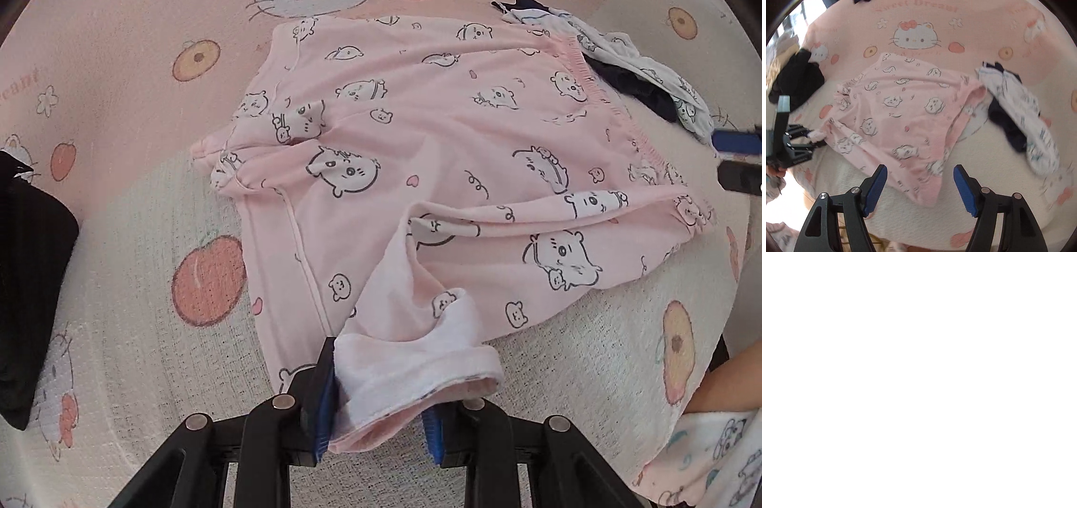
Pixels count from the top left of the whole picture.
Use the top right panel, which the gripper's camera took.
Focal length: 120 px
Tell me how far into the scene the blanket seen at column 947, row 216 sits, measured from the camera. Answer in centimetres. Approximately 14.2 cm.
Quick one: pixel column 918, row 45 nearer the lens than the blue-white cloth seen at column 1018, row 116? No.
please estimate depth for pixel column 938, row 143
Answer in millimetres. Approximately 192 mm.
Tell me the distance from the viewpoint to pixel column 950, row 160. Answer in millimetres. Approximately 184 mm.
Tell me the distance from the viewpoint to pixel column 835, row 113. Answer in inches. Approximately 9.4 in.
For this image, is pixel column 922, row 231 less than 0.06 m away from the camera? No.
